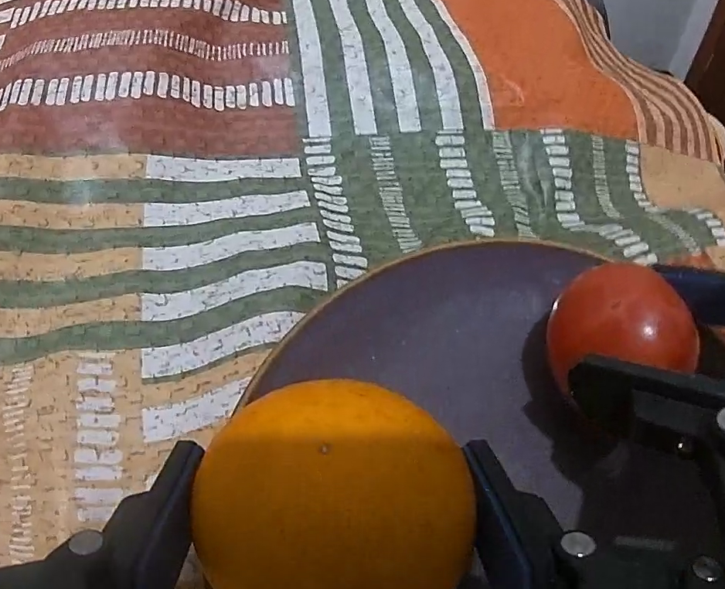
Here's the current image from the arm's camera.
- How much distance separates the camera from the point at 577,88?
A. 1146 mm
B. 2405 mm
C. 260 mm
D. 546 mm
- C
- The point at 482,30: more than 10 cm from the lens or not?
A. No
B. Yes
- B
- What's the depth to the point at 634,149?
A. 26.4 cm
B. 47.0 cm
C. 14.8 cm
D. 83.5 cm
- A
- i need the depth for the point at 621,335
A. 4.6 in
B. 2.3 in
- A
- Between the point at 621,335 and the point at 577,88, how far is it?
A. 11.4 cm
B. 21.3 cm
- B
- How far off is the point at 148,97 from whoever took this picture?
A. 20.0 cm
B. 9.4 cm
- A
